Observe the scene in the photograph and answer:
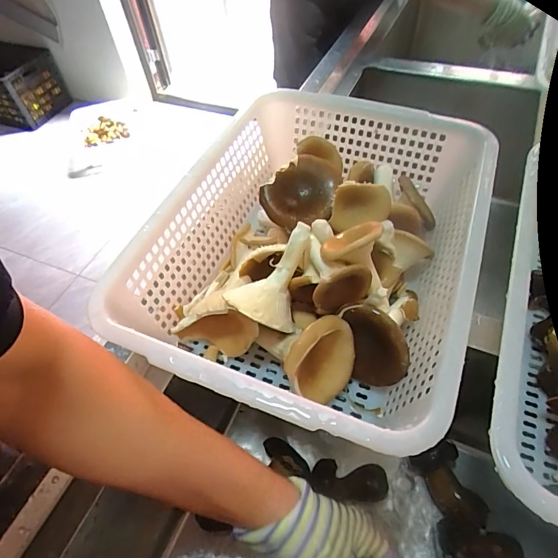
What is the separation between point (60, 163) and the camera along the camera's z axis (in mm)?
1994

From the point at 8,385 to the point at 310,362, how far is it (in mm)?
236

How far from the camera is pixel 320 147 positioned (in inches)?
19.64

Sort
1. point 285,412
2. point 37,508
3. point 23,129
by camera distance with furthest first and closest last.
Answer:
point 23,129 → point 37,508 → point 285,412

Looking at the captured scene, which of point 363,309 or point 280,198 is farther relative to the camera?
point 280,198

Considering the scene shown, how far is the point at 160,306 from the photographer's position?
410mm

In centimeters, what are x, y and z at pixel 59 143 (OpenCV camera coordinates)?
(-113.8, -70.1, 205.5)

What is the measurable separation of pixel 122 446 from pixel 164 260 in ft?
0.619

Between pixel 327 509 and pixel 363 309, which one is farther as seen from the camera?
pixel 363 309

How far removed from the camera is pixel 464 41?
920 mm

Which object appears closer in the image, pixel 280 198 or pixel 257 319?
pixel 257 319

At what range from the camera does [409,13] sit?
0.869m

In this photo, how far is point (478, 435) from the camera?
56.8 centimetres

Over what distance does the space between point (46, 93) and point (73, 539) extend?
2.434m

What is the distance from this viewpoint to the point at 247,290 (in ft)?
1.253

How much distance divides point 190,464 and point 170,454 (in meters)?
0.017

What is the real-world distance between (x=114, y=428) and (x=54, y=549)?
0.151 m

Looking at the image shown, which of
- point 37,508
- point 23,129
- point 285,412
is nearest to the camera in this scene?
point 285,412

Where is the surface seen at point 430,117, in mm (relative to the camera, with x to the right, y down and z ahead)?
(175, -186, 458)

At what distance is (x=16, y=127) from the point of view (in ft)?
7.306

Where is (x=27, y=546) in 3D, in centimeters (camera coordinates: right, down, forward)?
(-20.9, 22.3, 33.0)

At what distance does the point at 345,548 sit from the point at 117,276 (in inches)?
11.20

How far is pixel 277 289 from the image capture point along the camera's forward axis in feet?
1.231
